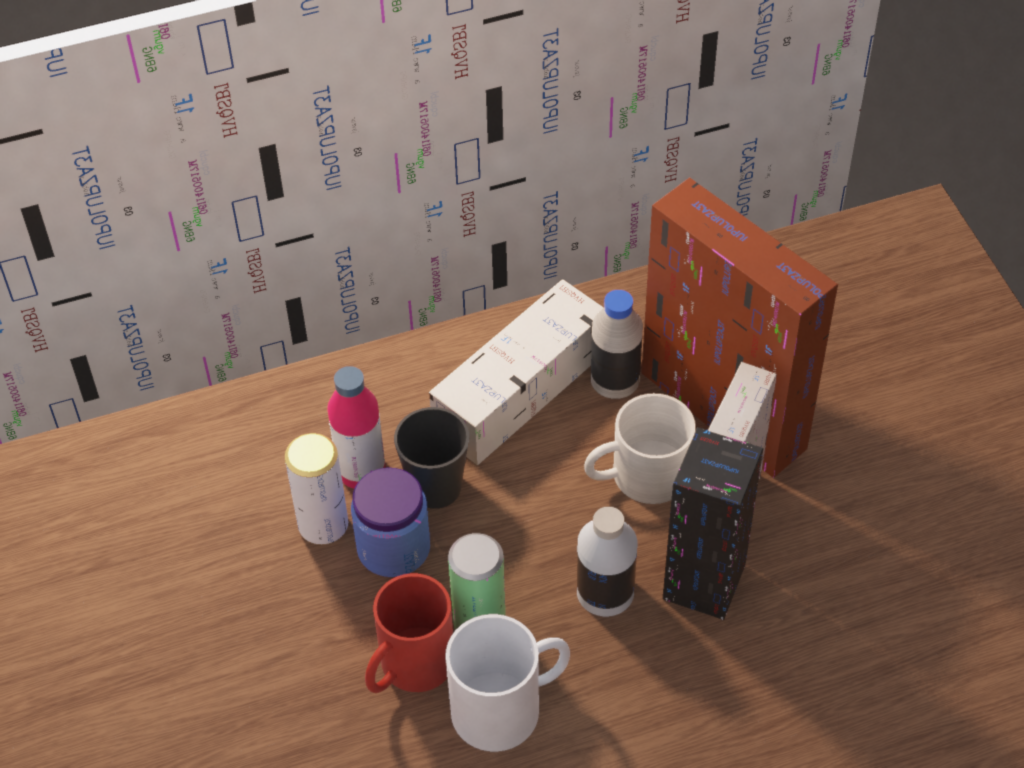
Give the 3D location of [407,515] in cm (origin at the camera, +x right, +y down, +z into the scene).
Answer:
(-10.4, 13.1, 189.9)

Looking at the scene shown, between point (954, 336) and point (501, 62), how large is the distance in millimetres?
607

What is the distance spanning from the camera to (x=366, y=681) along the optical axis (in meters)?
1.830

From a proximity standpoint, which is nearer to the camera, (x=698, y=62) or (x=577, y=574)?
(x=577, y=574)

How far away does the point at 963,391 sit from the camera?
82.89 inches

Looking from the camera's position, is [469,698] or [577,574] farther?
[577,574]

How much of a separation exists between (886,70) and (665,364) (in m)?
1.779

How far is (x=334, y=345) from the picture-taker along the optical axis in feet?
8.216

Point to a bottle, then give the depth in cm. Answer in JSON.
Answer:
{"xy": [355, 426], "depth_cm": 194.9}

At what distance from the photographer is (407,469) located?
1966 millimetres

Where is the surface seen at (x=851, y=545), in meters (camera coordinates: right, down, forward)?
(0.355, 0.169, 1.987)

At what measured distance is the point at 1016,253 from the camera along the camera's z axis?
132.95 inches

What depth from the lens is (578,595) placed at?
194.7 centimetres

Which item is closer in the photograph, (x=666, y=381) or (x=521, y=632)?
(x=521, y=632)

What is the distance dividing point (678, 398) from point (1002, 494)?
360 mm

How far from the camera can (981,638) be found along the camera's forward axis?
191.8 cm

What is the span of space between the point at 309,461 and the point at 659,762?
0.454 m

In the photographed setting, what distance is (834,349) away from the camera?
84.39 inches
